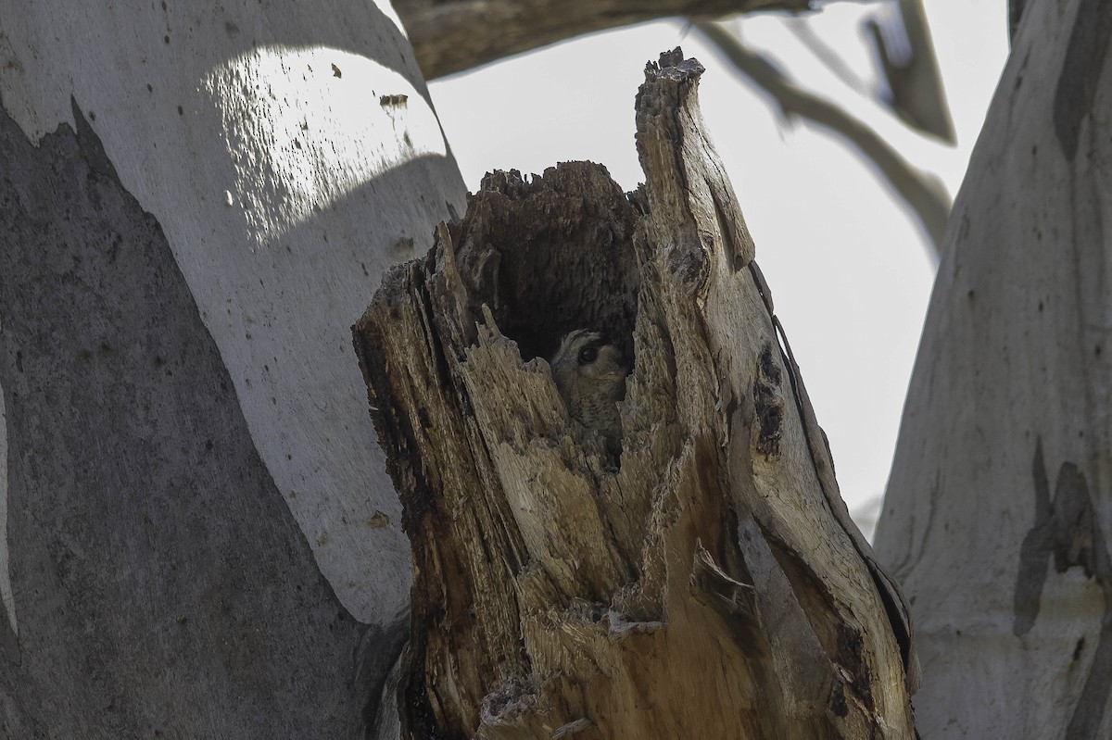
- What's the z-distance of the bird in tree hollow from the camera (metres)?
- About 1.16 meters.
- pixel (699, 543) or pixel (28, 614) nearer to camera
- It looks like pixel (699, 543) is nearer.
- Estimate how far from the lens pixel (95, 412) is. [metres]
- Around 1.22 meters.
- Kindly provide the distance between pixel (699, 543) and the bird in tree hollow at pixel (591, 382). [metres]
- Straight line: 0.17 meters.
- Could you tell me how far apart pixel (95, 412) and pixel (152, 82) really are (metres)?
- Just about 0.31 meters.
